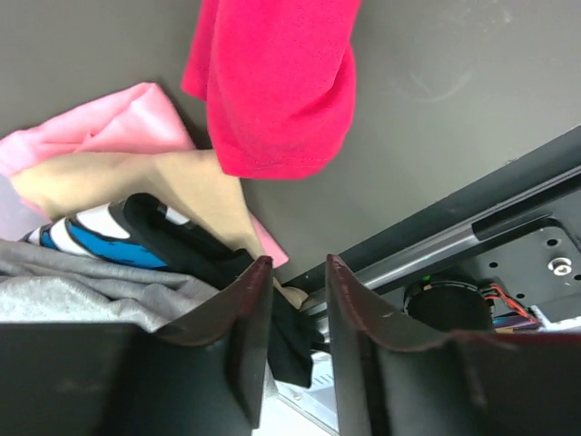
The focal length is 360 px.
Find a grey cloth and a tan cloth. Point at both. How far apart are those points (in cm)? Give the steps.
Grey cloth: at (49, 285), depth ≈ 23.2 cm
Tan cloth: at (65, 185), depth ≈ 24.6 cm
Difference in the image plane ≈ 6.7 cm
Depth difference = 24.6 − 23.2 = 1.4 cm
Total distance = √(difference in the image plane² + depth difference²) = √(6.7² + 1.4²) = 6.8 cm
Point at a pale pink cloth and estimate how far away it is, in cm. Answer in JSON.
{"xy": [133, 120], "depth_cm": 23.0}
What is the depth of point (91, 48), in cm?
23.5
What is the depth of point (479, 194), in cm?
24.5
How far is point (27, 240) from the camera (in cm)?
26.9
